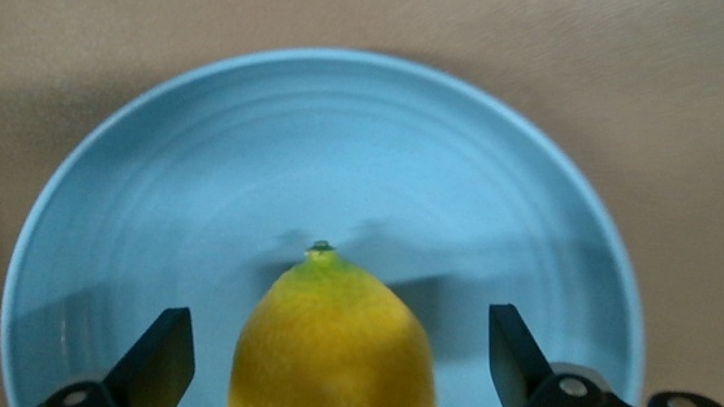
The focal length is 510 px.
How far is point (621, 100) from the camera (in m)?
0.17
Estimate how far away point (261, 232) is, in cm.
17.4
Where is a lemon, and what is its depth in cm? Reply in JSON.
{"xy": [334, 362], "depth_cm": 12.7}
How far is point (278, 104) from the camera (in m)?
0.16
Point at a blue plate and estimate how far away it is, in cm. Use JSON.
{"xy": [255, 156], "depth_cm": 16.8}
